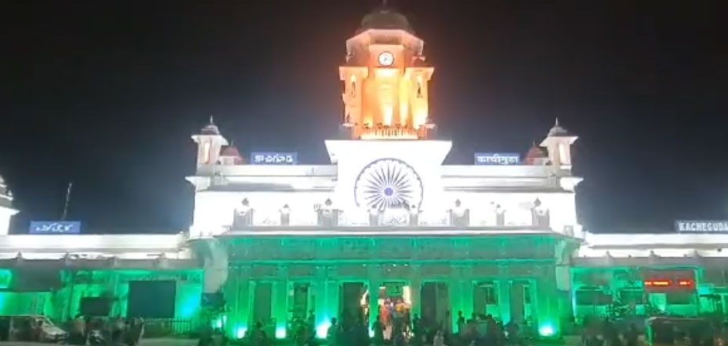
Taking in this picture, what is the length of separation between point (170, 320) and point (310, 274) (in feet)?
20.8

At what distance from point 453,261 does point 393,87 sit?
14486 mm

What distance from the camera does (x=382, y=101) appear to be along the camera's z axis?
3783 centimetres

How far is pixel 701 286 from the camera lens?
87.2 ft

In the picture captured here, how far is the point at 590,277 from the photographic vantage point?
95.9ft

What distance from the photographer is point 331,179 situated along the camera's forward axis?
3440 centimetres

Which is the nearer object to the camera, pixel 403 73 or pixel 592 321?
pixel 592 321

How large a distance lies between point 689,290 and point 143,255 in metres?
26.5

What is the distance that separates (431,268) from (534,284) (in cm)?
472

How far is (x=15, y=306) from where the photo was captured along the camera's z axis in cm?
2489

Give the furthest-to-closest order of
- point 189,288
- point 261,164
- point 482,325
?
point 261,164 → point 189,288 → point 482,325

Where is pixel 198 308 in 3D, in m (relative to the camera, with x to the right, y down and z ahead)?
(-7.51, 6.18, 27.37)

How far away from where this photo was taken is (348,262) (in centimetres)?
2722

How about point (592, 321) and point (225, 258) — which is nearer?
point (592, 321)

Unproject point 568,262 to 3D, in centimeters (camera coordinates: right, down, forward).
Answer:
(1026, 447, 2962)

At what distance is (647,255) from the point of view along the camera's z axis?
3110 cm

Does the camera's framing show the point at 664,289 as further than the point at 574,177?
No

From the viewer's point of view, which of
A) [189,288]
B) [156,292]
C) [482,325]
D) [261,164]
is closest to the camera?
[482,325]

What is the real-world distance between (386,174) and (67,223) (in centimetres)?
1773

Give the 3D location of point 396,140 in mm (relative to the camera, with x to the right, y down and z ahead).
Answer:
(1915, -1862, 34469)

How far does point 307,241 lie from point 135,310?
9.52 meters

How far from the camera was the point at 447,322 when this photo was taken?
24.5 meters

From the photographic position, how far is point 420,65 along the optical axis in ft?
129
